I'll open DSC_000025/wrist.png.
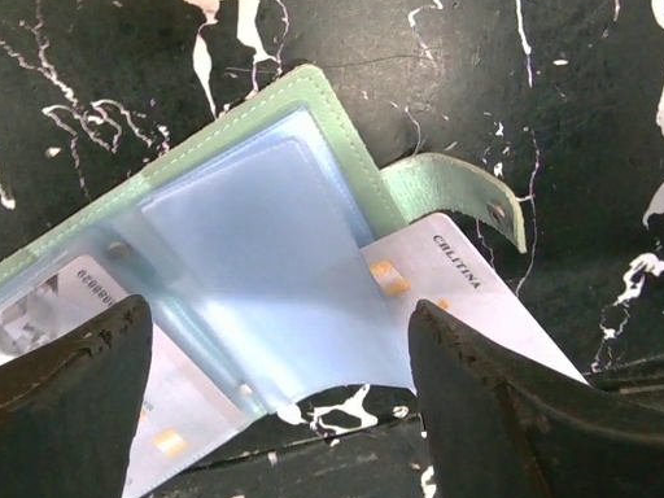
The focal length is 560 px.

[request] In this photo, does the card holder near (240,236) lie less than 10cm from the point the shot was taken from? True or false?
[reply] false
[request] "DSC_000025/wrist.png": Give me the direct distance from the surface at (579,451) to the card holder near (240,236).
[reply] roughly 12.4cm
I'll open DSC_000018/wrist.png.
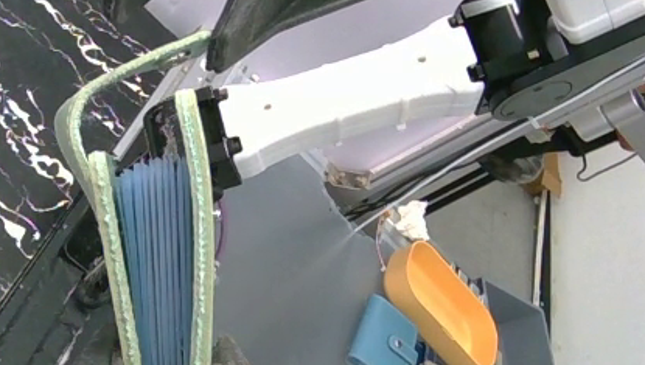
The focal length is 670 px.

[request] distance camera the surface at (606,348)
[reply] roughly 287.3cm
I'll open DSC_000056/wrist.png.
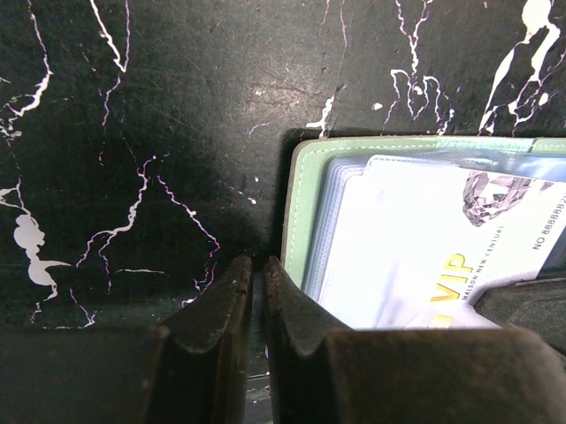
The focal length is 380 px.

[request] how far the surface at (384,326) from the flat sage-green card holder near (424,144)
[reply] roughly 8.2cm
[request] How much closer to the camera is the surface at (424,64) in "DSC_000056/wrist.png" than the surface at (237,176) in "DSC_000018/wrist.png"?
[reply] 42.2cm
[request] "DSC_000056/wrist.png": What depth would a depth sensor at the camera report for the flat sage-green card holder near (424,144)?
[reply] roughly 14.1cm
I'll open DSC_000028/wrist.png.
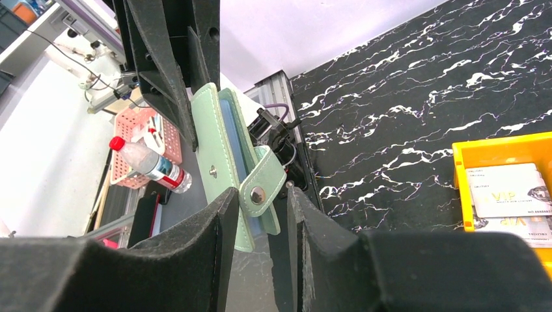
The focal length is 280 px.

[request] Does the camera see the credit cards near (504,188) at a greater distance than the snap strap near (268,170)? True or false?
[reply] true
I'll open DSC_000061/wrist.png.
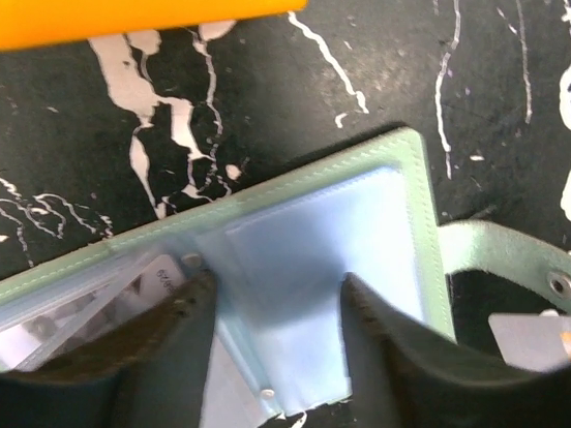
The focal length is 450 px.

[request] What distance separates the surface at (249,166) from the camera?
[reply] roughly 13.5cm
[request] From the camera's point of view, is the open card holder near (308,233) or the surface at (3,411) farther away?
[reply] the open card holder near (308,233)
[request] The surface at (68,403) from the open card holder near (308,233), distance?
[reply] roughly 9.8cm
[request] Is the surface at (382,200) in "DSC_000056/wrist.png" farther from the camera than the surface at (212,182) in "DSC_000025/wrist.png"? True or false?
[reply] false
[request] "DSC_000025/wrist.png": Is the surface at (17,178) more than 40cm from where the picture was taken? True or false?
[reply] false
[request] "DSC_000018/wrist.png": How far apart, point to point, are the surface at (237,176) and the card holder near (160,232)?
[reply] roughly 44.3cm
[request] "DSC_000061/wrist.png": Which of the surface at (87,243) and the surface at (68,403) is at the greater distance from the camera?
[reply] the surface at (87,243)
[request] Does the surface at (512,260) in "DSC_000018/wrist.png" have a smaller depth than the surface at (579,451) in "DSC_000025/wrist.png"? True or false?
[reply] false
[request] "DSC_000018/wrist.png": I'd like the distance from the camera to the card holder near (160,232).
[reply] roughly 10.9cm
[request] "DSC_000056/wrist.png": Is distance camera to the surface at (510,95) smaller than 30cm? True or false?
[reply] true
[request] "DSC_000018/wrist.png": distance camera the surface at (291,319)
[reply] roughly 73.1cm
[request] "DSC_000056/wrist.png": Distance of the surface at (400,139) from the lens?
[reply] roughly 13.7cm
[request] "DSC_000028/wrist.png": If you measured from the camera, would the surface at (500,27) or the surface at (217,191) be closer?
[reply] the surface at (217,191)
